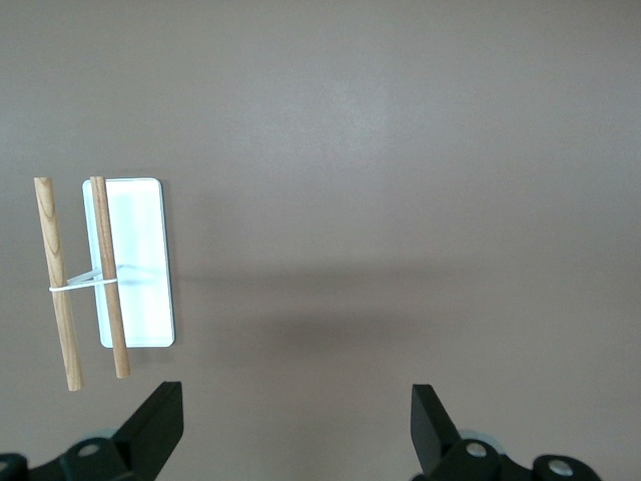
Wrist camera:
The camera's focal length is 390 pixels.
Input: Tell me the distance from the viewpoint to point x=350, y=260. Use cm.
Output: 53.6
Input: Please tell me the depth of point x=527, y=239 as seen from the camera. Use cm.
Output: 52.5
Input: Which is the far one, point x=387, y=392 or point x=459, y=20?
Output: point x=387, y=392
